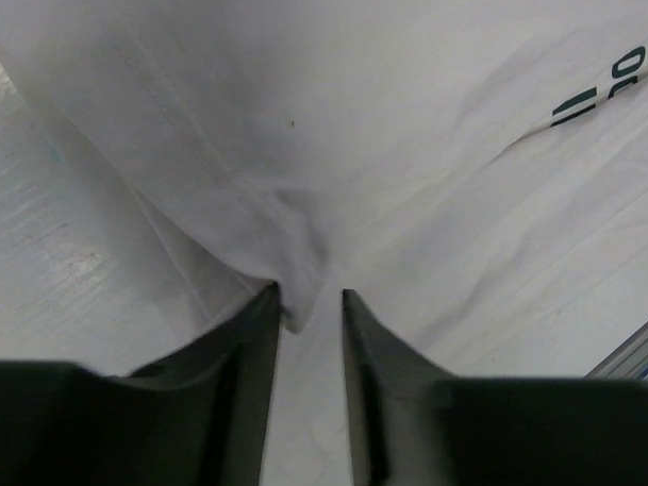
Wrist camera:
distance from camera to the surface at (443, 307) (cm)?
21.8 centimeters

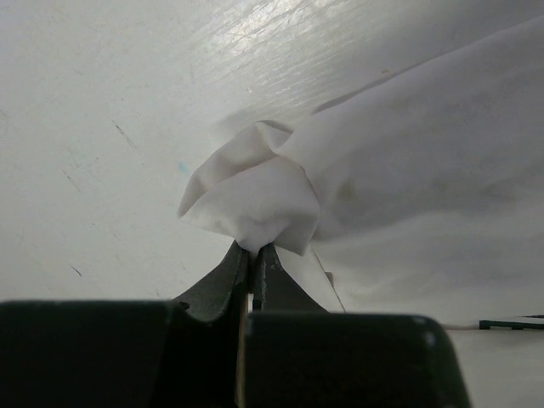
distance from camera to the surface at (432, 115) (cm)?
11.5 centimeters

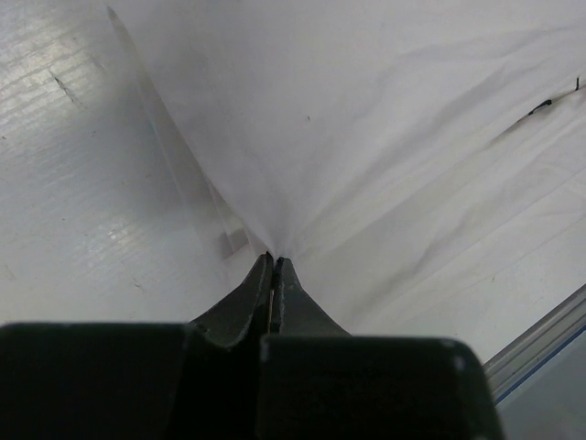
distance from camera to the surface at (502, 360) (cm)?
37.5 centimeters

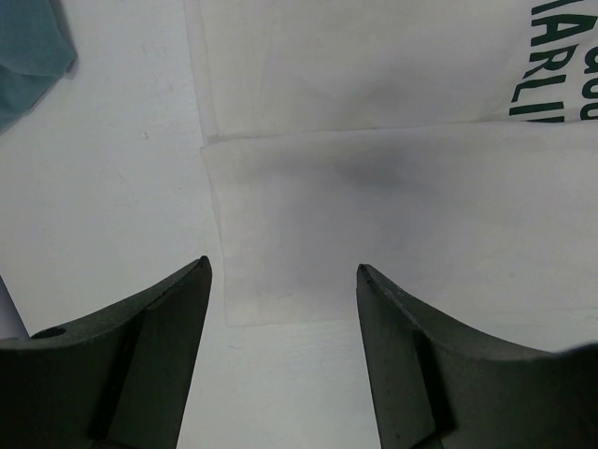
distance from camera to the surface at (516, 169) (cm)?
21.8 centimeters

